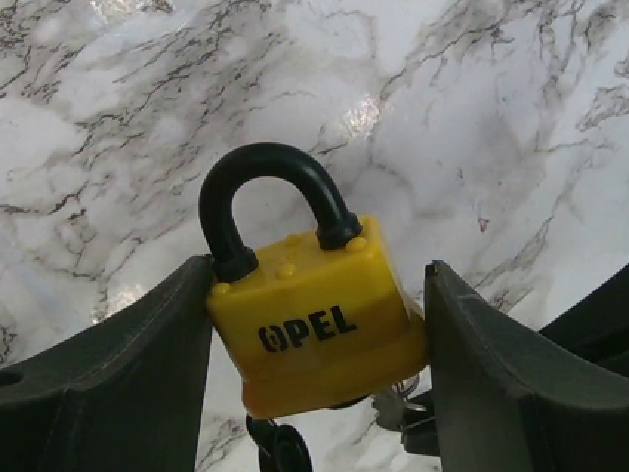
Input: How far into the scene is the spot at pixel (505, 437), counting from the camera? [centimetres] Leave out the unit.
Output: 7.3
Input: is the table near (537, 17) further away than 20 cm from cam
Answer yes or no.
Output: Yes.
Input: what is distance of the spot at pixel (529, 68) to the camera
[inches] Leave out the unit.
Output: 11.3
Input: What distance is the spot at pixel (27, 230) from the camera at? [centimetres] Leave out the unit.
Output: 21.3
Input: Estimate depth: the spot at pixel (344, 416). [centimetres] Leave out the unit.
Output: 28.5
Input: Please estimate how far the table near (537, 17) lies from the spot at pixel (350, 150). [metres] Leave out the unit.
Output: 0.126
